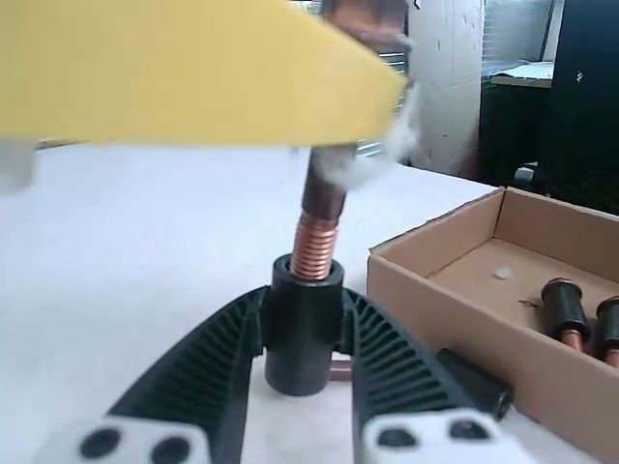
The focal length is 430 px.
| camera-nearest of the spot at x=325, y=205 and the dark sleeve at pixel x=474, y=382 | The spot at x=325, y=205 |
